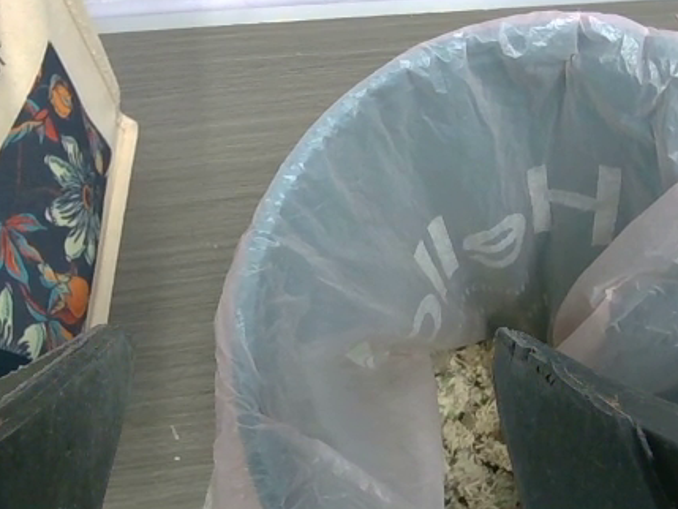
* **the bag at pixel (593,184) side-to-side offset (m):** right: 0.128
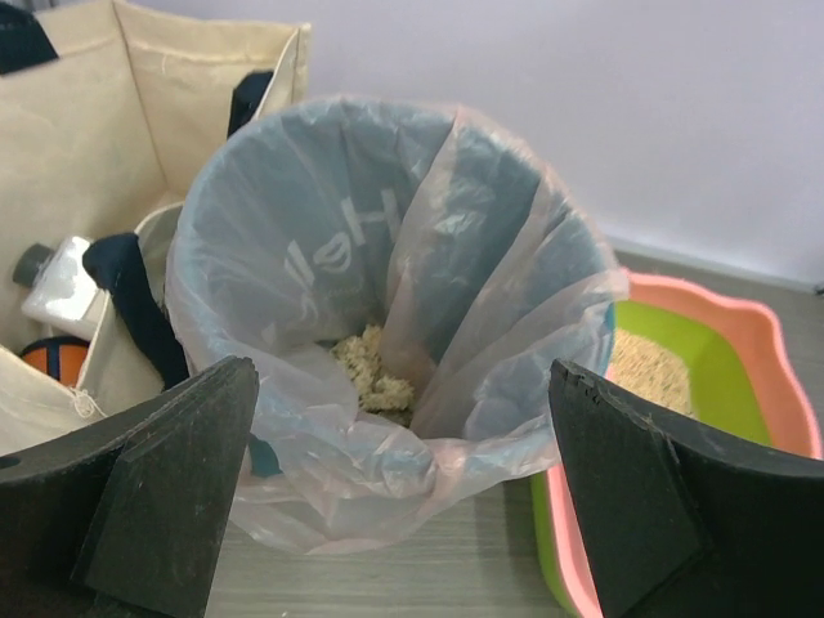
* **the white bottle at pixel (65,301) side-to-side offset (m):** left: 0.262
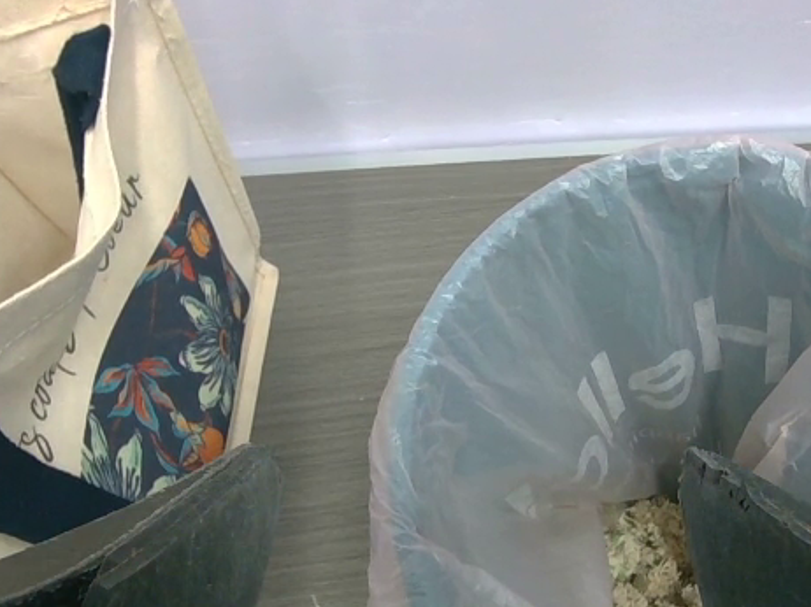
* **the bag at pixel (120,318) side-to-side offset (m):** left: 0.180
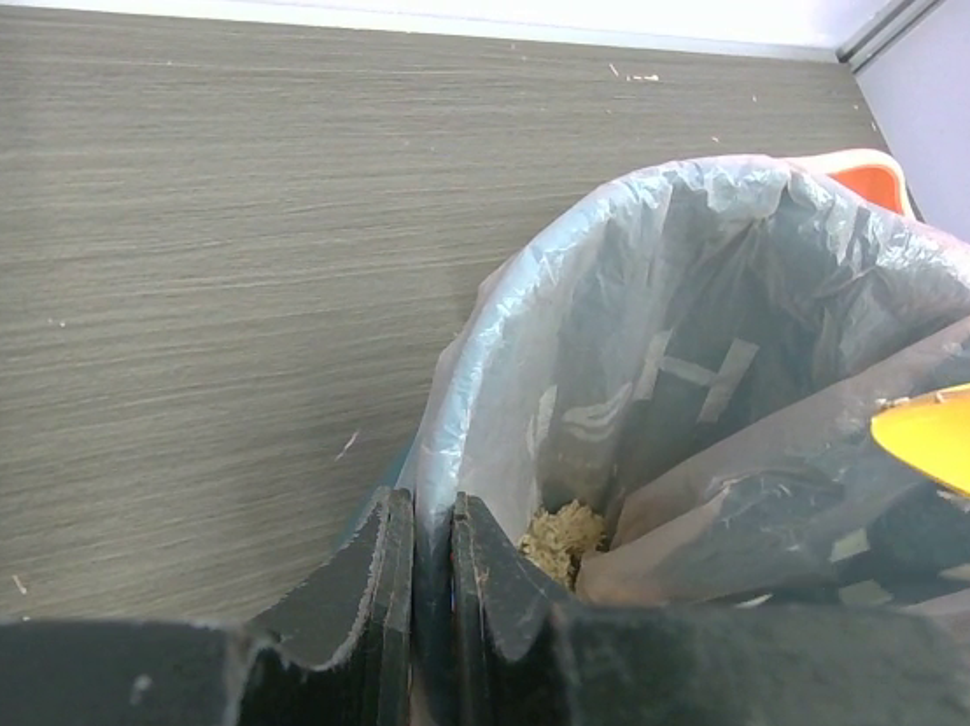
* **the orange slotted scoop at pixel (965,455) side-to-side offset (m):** right: 0.156
